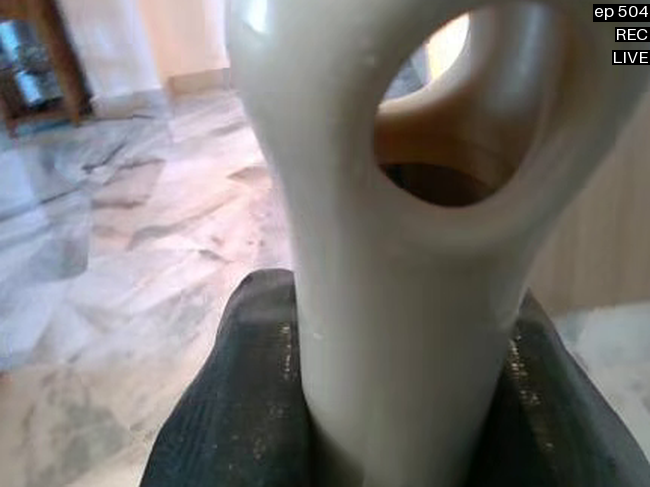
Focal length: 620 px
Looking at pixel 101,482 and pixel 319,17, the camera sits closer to pixel 319,17.
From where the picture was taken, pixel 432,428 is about six centimetres away.
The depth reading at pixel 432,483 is six centimetres.
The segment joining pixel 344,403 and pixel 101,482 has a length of one hundred twelve centimetres.
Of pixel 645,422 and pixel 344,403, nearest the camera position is pixel 344,403.
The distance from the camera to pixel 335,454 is seven centimetres.
